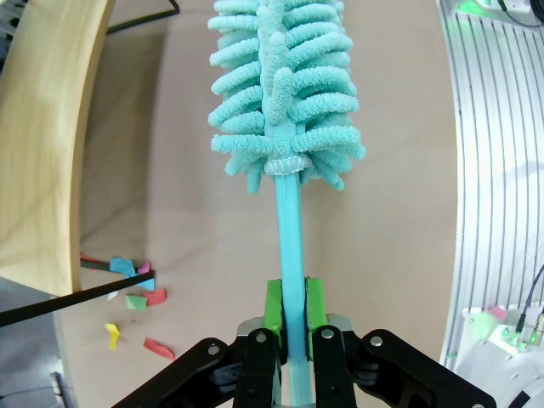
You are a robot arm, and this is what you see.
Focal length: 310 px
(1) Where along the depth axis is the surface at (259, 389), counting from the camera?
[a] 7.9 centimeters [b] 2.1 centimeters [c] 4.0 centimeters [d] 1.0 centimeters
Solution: a
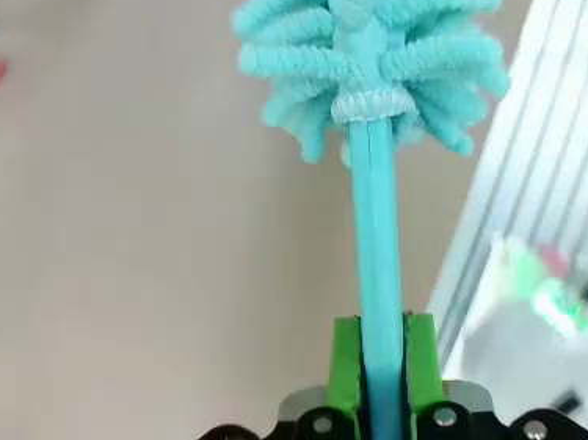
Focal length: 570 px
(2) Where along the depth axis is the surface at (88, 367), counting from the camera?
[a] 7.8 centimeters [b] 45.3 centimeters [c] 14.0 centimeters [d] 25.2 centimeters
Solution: b
